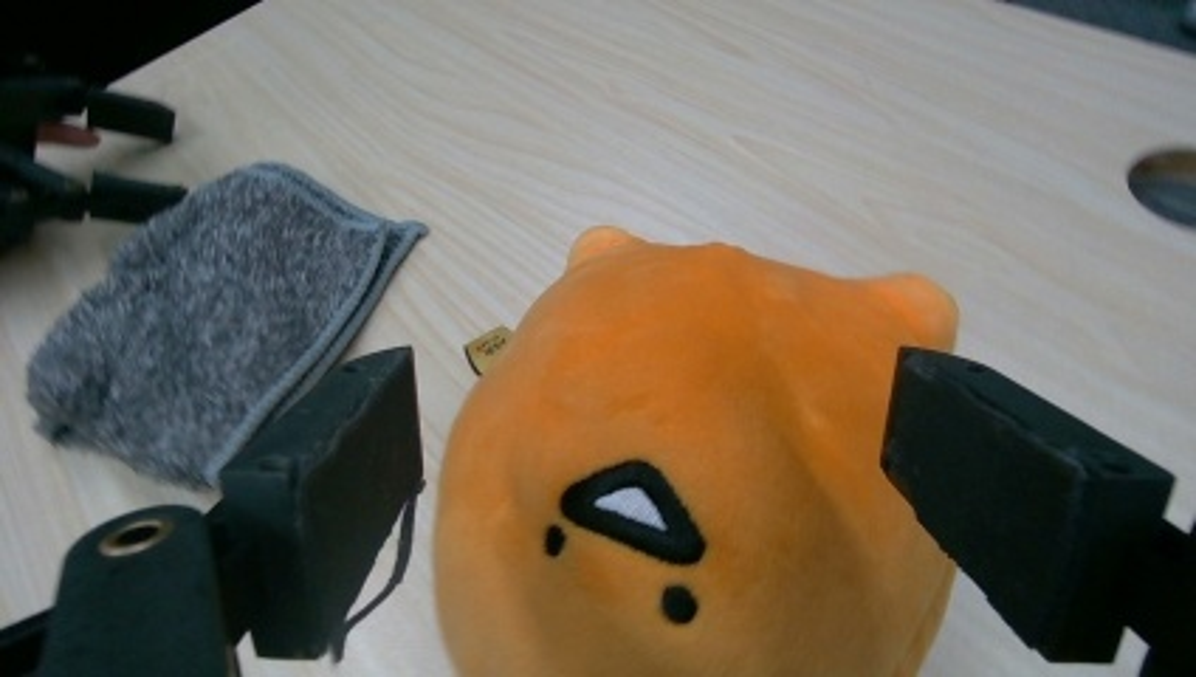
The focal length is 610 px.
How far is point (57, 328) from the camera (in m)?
0.253
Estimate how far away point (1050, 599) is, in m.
0.067
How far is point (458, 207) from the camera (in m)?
0.305
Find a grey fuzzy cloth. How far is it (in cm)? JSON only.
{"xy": [193, 345], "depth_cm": 23.6}
